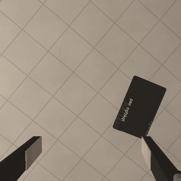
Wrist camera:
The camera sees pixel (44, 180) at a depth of 27.8 cm.
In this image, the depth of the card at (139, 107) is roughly 25.6 cm.
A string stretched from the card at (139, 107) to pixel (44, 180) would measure 18.1 cm.
